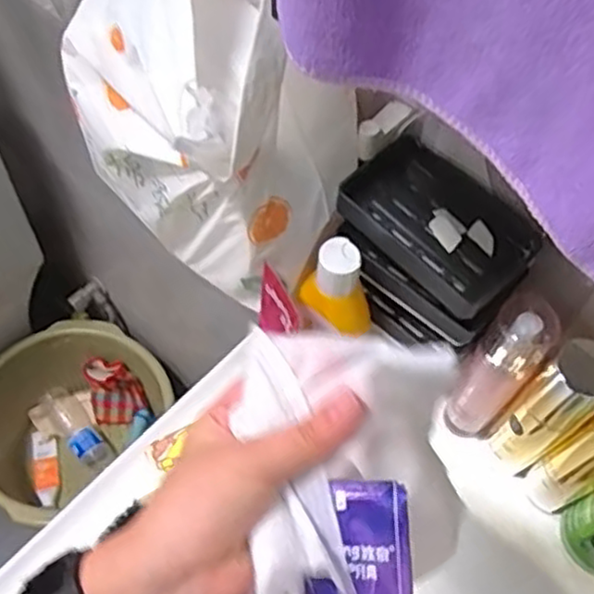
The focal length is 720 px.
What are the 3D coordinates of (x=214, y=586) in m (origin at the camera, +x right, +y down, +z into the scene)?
(-0.034, 0.117, 0.277)

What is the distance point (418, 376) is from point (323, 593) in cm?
10.1

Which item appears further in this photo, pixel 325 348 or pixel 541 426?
pixel 541 426

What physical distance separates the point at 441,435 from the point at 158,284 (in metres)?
0.827

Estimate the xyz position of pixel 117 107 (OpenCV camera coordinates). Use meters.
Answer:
(-0.130, -0.133, 0.531)

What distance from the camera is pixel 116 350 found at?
1431 millimetres

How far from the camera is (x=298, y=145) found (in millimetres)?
481

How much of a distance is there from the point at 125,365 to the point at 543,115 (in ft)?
3.897

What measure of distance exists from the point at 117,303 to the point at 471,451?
2.958ft

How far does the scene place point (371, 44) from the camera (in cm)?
31.6

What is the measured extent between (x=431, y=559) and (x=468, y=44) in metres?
0.225

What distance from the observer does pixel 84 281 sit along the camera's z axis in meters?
1.319

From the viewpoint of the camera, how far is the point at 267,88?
432 mm

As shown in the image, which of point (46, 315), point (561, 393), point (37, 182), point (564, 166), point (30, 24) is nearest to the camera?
point (564, 166)

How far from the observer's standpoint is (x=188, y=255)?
60.9 cm

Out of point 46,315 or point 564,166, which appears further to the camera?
point 46,315

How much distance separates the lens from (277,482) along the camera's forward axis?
28.8cm

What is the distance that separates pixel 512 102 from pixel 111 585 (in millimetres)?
252

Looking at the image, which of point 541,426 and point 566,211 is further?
point 541,426

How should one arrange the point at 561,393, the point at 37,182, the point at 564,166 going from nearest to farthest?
the point at 564,166, the point at 561,393, the point at 37,182

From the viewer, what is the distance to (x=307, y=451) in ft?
0.944

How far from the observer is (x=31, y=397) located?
1418 millimetres

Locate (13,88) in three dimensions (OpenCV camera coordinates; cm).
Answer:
(-38.3, -27.6, 99.9)
